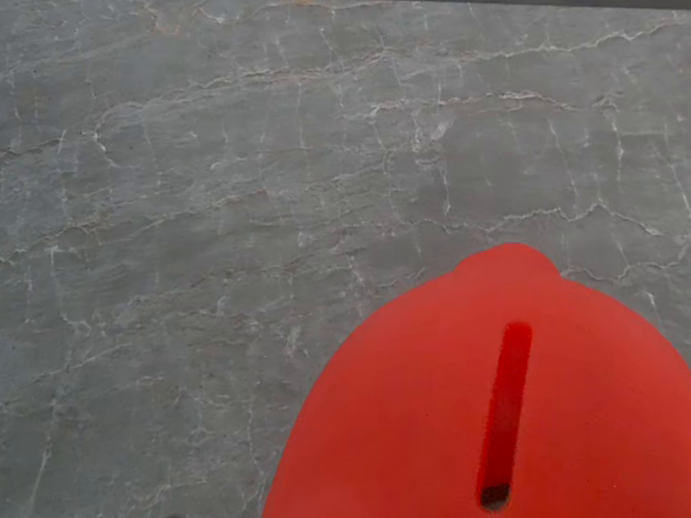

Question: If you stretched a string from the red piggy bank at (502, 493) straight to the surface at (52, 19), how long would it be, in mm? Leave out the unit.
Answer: 330

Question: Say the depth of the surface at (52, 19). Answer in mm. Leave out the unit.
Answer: 340

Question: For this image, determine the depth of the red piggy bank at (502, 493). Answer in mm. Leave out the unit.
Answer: 102

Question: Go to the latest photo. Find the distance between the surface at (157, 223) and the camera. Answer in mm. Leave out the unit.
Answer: 275

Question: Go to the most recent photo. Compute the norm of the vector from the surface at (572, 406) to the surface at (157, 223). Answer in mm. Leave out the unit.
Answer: 208

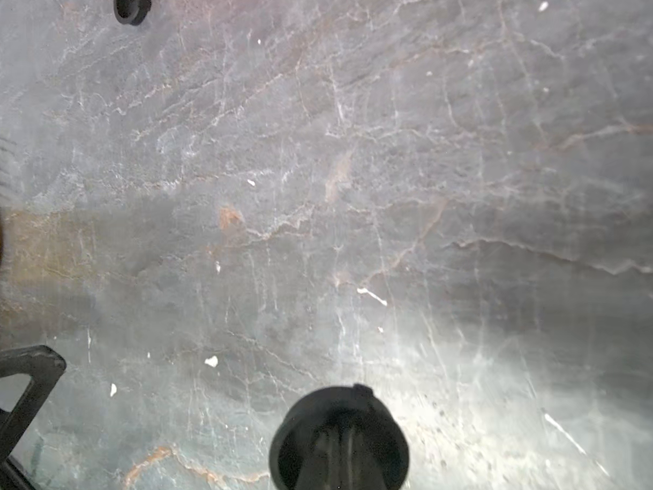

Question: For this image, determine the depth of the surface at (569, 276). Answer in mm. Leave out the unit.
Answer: 124

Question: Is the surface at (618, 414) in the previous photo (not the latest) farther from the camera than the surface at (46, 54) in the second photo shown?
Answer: no

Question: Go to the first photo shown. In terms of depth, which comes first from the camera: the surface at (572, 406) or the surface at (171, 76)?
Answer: surface at (572, 406)

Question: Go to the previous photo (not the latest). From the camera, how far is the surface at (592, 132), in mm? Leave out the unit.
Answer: 248

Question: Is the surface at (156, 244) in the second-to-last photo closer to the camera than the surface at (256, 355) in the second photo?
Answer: no

